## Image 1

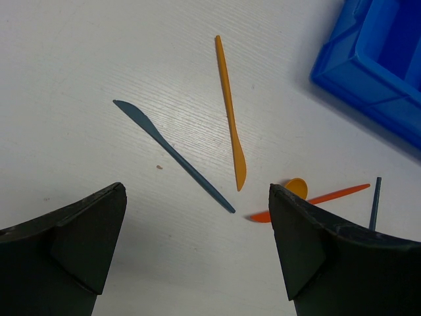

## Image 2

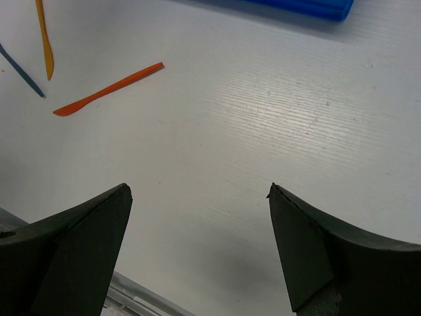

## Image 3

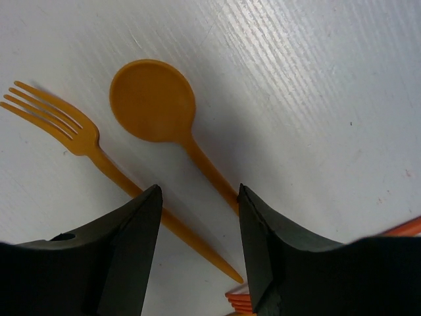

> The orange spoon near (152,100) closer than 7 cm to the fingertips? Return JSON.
{"value": true}
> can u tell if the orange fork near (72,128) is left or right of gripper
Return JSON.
{"value": "left"}
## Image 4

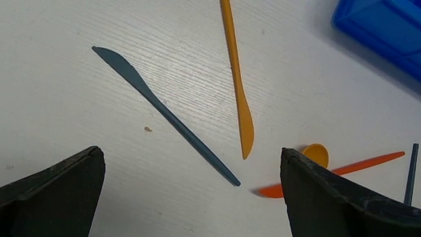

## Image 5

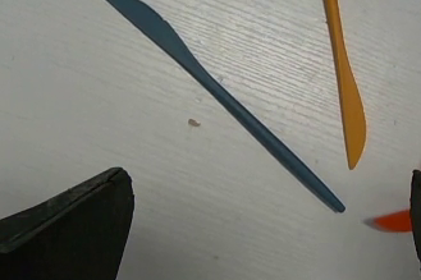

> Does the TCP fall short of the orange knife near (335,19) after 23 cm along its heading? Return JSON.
{"value": false}
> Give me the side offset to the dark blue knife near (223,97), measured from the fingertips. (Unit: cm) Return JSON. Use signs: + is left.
{"left_cm": 3.3}
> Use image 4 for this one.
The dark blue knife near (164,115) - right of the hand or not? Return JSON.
{"value": false}
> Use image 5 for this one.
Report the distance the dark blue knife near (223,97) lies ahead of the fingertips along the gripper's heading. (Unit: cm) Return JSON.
{"value_cm": 11.6}
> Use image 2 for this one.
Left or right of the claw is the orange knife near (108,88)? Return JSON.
{"value": "left"}
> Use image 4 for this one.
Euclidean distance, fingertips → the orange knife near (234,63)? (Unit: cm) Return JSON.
{"value_cm": 18.6}
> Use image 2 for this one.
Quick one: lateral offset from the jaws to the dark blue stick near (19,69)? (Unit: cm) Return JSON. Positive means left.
{"left_cm": 29.7}
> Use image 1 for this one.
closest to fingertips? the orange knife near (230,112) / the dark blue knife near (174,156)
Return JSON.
{"value": "dark blue knife"}
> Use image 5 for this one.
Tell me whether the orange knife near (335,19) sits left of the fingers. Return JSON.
{"value": false}
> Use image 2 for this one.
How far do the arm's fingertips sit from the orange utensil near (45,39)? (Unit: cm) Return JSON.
{"value_cm": 39.9}
